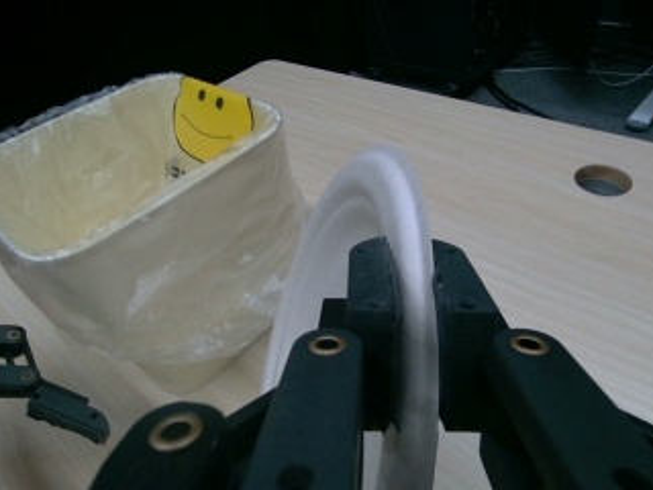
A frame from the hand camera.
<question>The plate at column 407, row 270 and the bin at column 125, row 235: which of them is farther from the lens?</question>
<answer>the bin</answer>
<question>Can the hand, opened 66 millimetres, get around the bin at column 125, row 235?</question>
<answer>nope</answer>
